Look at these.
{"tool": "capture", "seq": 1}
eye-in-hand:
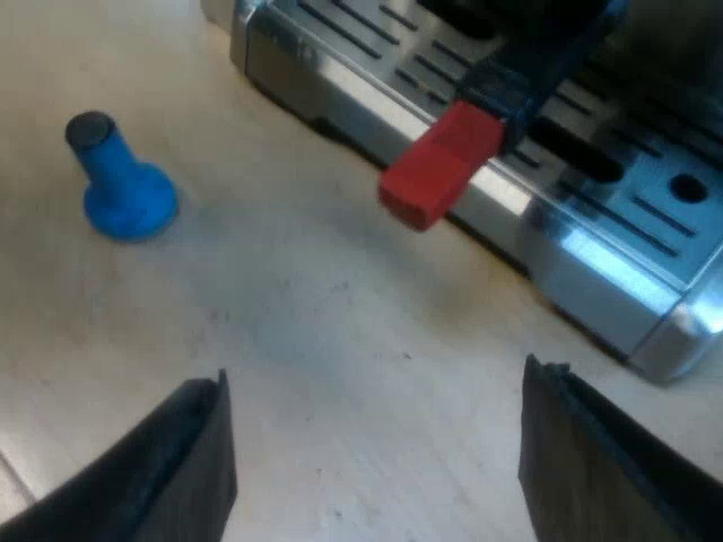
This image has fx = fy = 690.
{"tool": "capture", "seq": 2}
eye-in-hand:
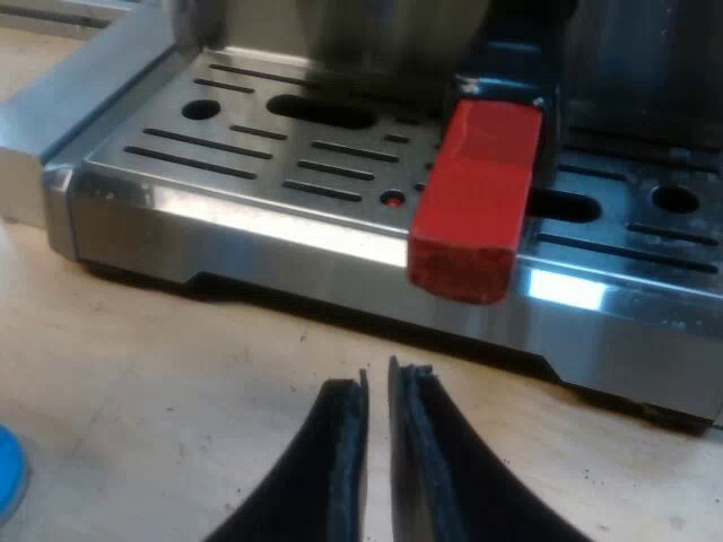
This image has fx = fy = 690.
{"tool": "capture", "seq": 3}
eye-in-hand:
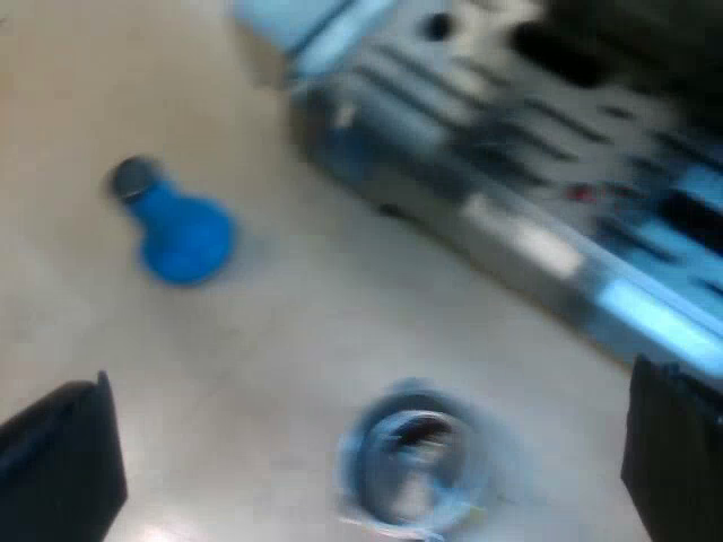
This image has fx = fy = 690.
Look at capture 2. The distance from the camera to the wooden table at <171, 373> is 11.7 inches.
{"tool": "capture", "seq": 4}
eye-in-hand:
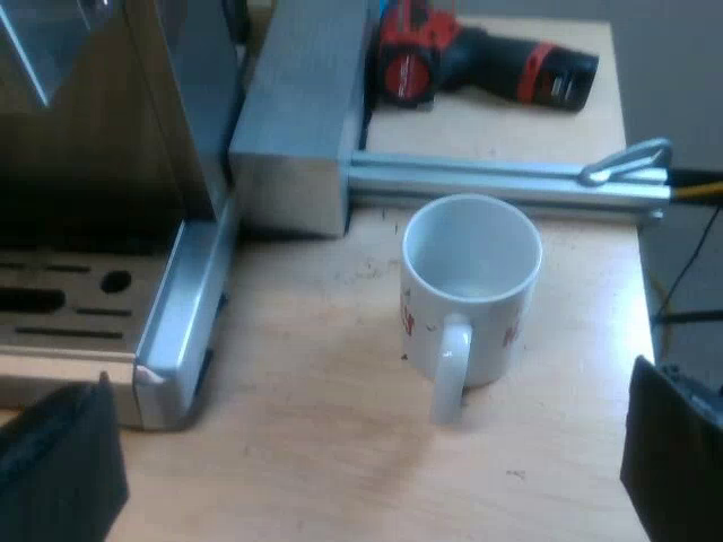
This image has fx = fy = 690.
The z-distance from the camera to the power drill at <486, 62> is 24.4 inches.
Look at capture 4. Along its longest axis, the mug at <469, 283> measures 4.9 inches.
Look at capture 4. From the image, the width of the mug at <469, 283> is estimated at 2.9 inches.
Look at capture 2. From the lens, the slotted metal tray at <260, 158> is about 12.3 inches away.
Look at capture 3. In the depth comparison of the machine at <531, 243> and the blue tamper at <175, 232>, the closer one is the machine.
